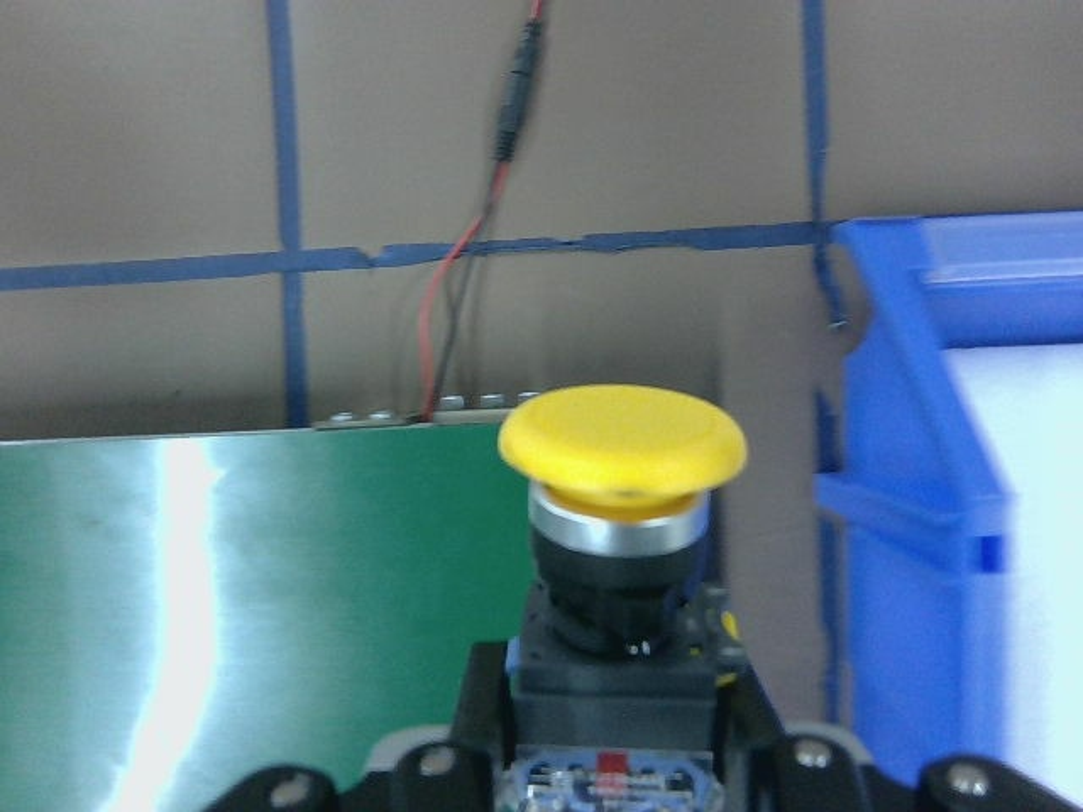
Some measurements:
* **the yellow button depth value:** 5.0 inches
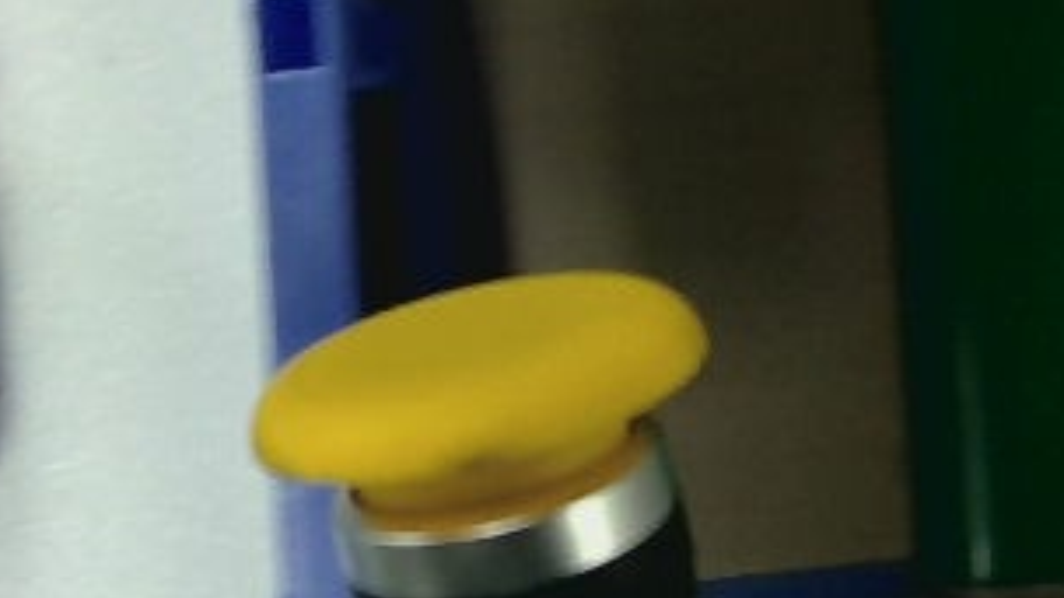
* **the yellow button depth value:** 5.4 inches
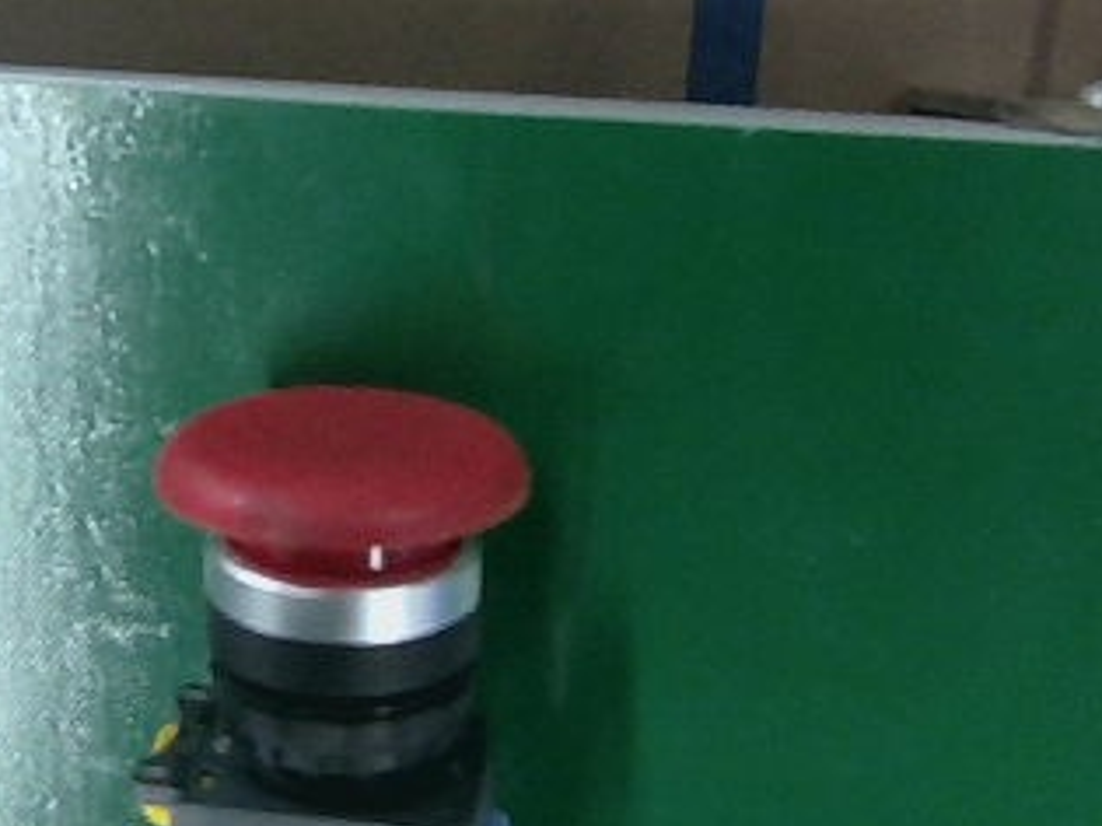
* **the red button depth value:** 6.5 inches
